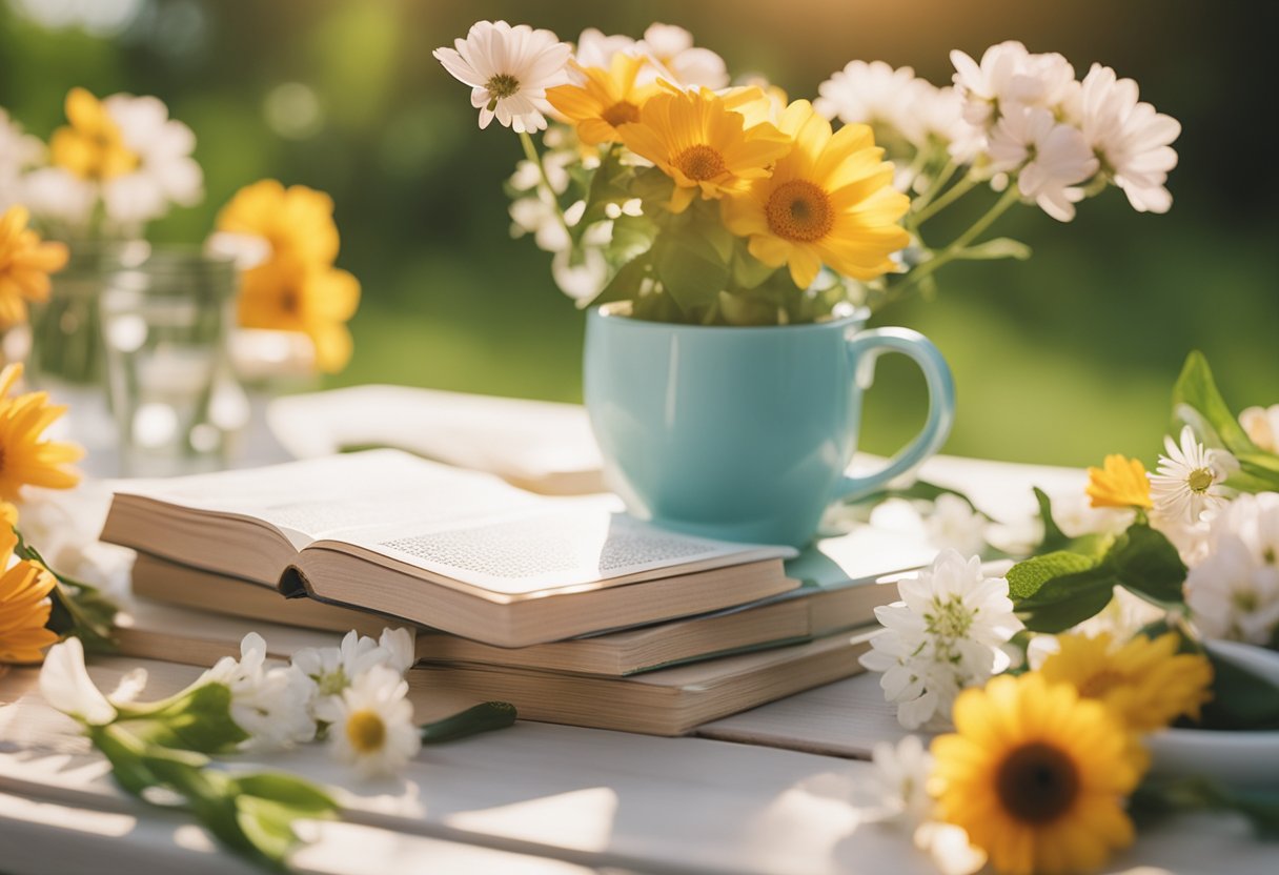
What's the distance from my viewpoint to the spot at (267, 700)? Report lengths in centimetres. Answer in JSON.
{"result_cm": 61.4}
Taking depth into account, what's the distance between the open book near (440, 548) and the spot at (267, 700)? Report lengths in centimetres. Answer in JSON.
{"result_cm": 7.8}
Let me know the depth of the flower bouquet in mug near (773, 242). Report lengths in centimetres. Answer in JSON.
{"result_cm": 68.9}
